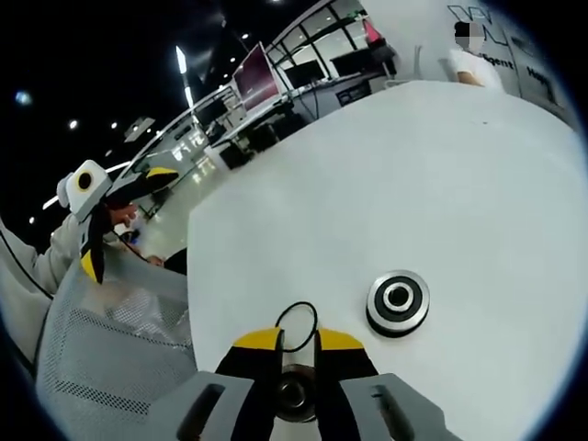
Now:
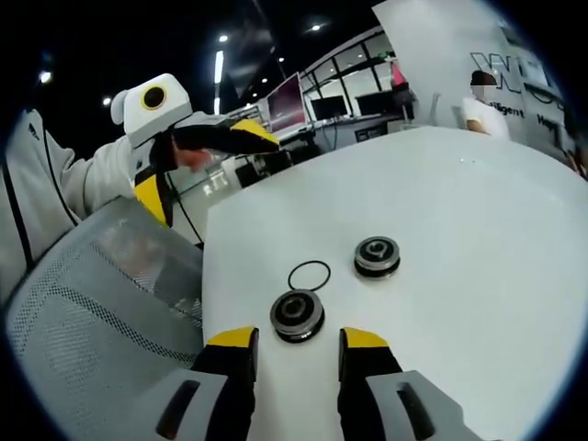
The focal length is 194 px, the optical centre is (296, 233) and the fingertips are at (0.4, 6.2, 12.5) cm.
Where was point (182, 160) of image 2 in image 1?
[115, 219]
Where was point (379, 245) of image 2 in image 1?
[400, 291]
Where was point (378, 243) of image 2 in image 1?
[399, 287]
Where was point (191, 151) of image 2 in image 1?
[122, 209]
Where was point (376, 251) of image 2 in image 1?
[395, 301]
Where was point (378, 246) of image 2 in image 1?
[398, 292]
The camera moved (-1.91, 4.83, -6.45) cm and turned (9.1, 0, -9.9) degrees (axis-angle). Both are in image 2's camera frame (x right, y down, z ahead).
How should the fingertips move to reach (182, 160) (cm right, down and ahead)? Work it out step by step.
Same point in image 1: (115, 219)
Lens distortion: too large to triangulate
Estimated depth ~ 17.9 cm
Right of the camera ~ -12.7 cm
Down from the camera ~ -8.1 cm
From the fingertips = (right, down, depth) - fingertips = (-12.7, -8.1, 17.9) - (0.4, 6.2, 12.5) = (-13.1, -14.3, 5.4) cm
If I closed now, would that point be between the fingertips? no
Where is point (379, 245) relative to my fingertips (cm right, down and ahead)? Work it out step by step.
Same point in image 1: (400, 291)
Lens distortion: large, but it has little effect on this depth
With the camera's turn undone = (400, 291) rotated by (-9.1, 0, 9.9) degrees = (392, 345)
Disparity in y = 345 - 245 = 100 px
Pixels from centre = 345 - 233 = 112 px
Depth = (focal length * move down - pixels from centre * move ahead) / disparity = (194 * 4.83 - 112 * (-6.45)) / 100 = (937.02 - (-722.4)) / 100 = 1659.42 / 100 = 16.6 cm
Right of the camera ~ 7.6 cm
Down from the camera ~ 1.2 cm
From the fingertips = (right, down, depth) - fingertips = (7.6, 1.2, 16.6) - (0.4, 6.2, 12.5) = (7.2, -5.0, 4.1) cm
If I closed now, would that point be between the fingertips? no
